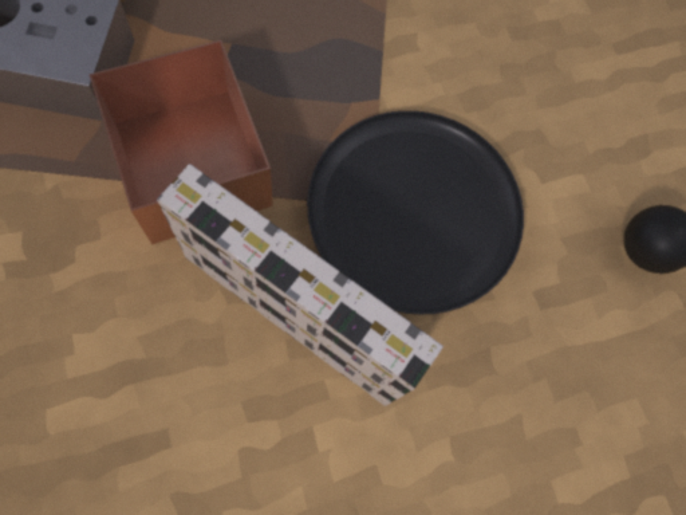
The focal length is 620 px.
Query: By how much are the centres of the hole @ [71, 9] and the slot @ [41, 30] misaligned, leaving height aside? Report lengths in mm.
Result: 29
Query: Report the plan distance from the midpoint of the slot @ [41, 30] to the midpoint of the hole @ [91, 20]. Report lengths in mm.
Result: 39
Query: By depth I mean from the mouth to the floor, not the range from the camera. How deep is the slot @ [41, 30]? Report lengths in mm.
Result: 7
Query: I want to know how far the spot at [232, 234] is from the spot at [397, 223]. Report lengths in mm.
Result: 179
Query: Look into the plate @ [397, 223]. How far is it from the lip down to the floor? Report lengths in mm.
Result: 12
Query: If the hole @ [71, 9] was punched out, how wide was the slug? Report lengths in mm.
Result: 9
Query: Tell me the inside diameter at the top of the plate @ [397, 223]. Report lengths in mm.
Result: 178
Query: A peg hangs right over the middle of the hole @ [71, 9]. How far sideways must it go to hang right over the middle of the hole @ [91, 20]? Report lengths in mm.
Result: 19
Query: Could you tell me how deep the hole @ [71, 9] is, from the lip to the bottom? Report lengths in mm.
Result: 5
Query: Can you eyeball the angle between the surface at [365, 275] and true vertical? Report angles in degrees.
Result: 88
